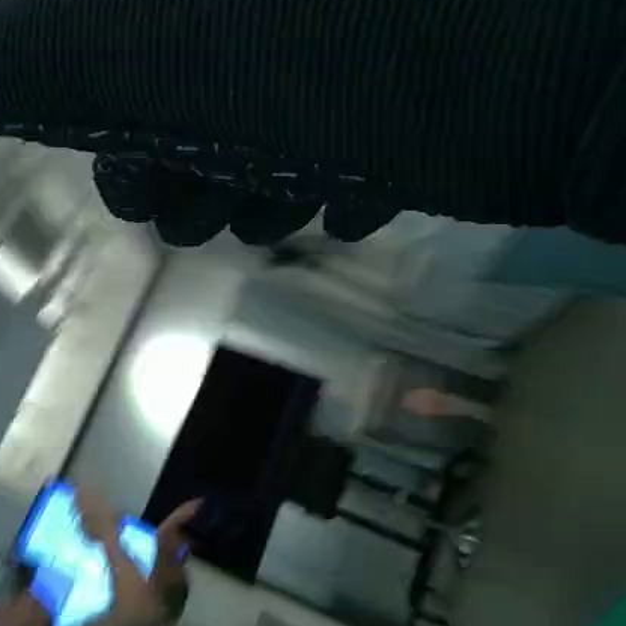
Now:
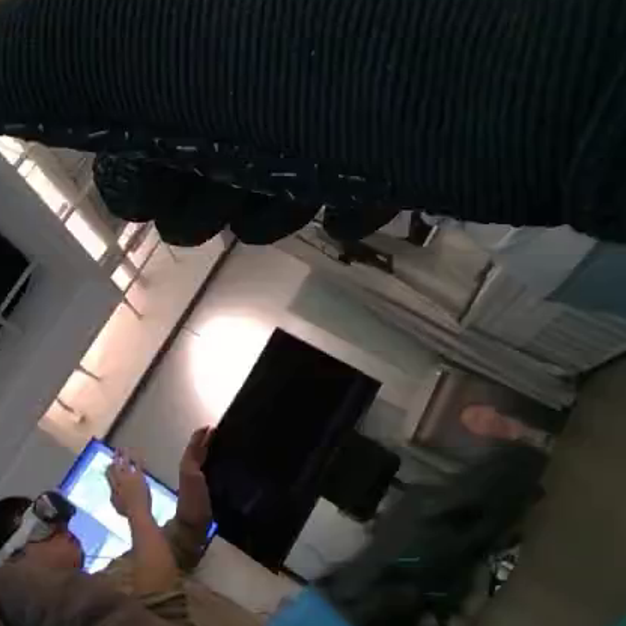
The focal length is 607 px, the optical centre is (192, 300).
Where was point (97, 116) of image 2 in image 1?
on the gripper
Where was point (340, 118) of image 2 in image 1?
on the gripper
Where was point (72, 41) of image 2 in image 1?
on the gripper
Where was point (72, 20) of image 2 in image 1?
on the gripper
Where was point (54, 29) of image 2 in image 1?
on the gripper
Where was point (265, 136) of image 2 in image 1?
on the gripper
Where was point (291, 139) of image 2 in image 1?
on the gripper
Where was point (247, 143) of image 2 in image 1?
on the gripper
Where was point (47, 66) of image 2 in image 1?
on the gripper
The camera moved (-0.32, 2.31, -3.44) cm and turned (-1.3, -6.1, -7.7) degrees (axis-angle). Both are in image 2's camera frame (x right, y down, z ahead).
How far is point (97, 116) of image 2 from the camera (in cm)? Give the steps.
Match in image 1: it moves with the camera, so can't triangulate
Estimated depth ≈ 7.3 cm
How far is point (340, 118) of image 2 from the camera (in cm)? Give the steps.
Match in image 1: it moves with the camera, so can't triangulate
Estimated depth ≈ 6.1 cm
